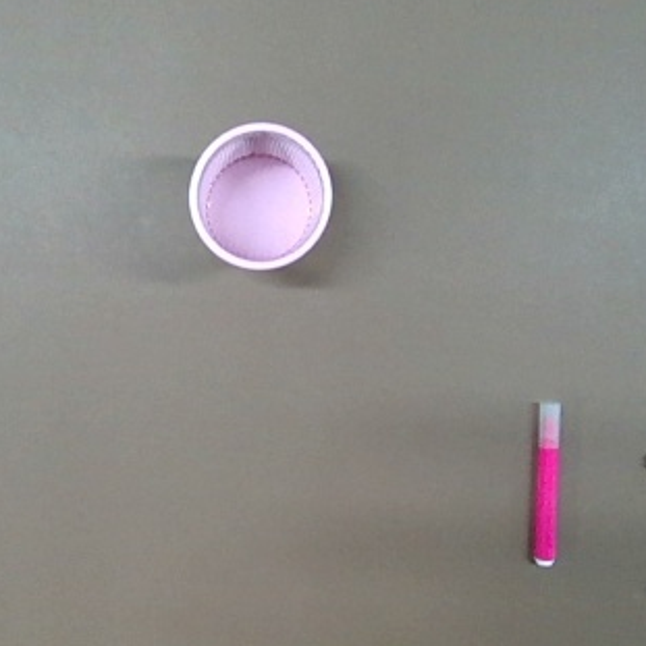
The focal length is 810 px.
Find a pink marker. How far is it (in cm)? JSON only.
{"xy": [549, 410], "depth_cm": 62.5}
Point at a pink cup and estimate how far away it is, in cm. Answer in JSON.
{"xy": [258, 194], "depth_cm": 59.8}
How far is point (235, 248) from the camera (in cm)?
60.4
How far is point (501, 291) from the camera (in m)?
0.612
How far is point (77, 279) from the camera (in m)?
0.620
